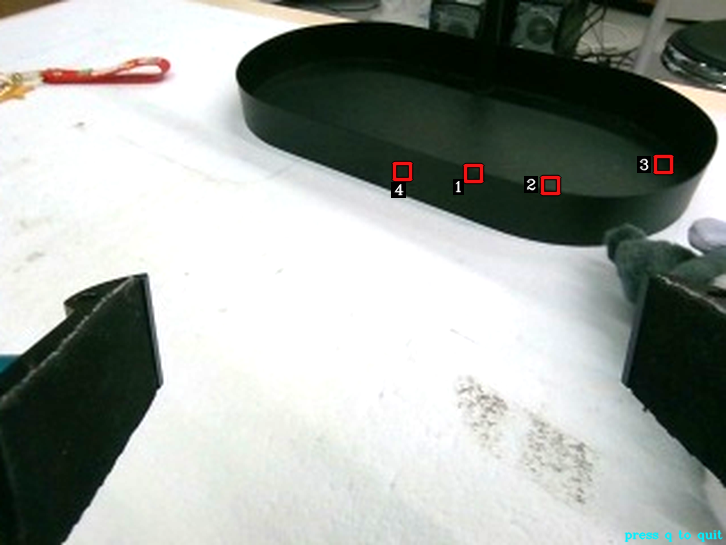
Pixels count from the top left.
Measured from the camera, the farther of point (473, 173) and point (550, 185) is point (550, 185).
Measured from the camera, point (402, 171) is 26 centimeters away.
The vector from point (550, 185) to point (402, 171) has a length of 8 centimeters.
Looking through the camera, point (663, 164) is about 29 centimeters away.
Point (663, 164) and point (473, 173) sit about 13 centimeters from each other.
